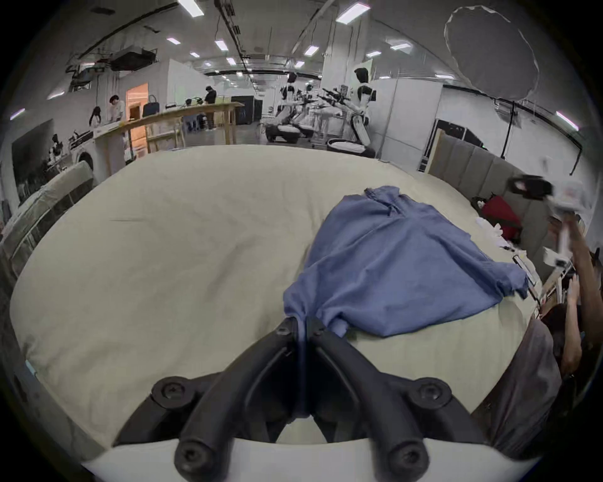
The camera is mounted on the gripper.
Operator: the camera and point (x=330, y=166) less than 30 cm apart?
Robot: No
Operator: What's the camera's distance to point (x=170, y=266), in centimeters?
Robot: About 20.2 cm
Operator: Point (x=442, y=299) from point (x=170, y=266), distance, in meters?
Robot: About 0.376 m
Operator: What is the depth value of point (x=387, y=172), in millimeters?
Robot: About 761 mm
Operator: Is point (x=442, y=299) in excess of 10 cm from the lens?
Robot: Yes
